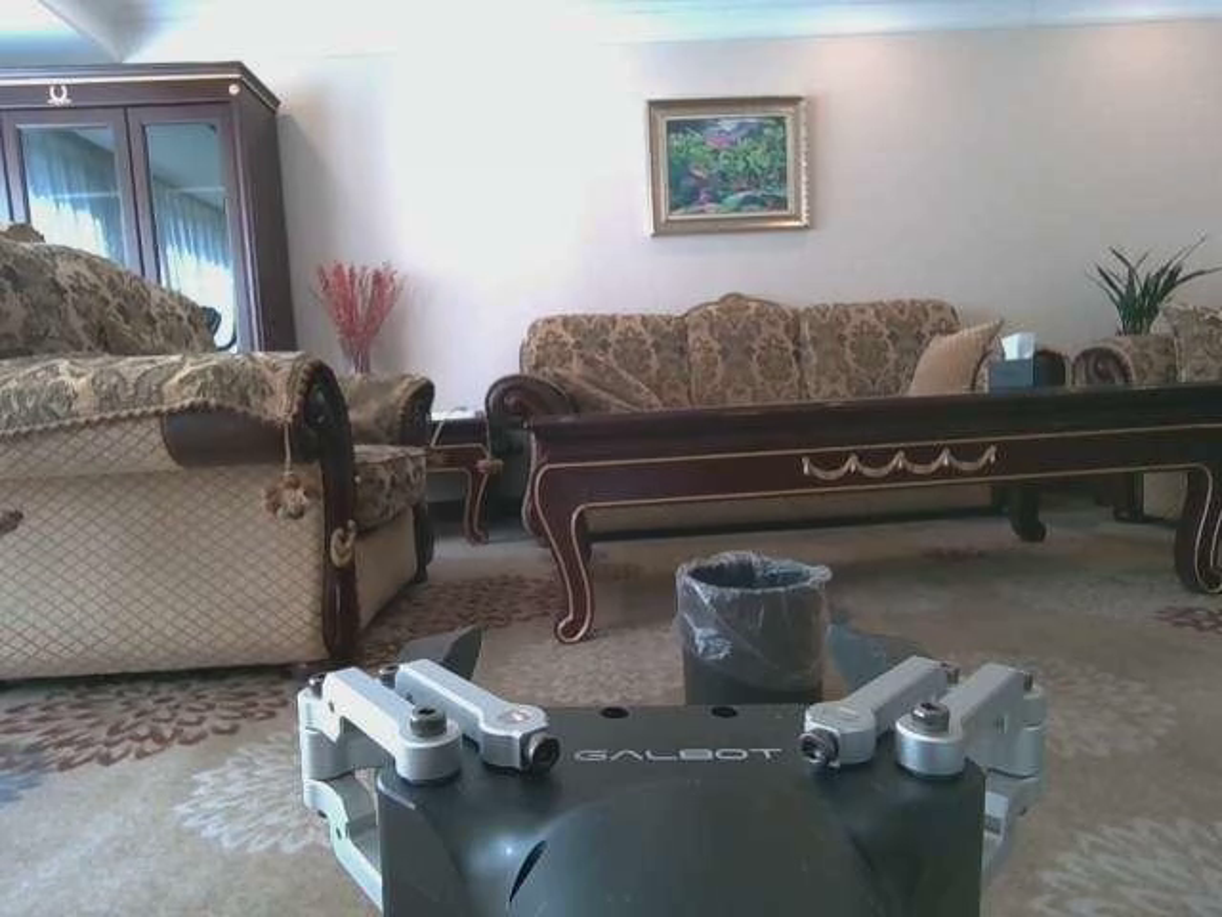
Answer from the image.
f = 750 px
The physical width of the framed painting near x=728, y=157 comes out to 76 centimetres.
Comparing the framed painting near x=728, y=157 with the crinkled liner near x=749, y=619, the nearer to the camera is the crinkled liner.
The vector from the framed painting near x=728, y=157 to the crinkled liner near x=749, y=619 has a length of 317 centimetres.
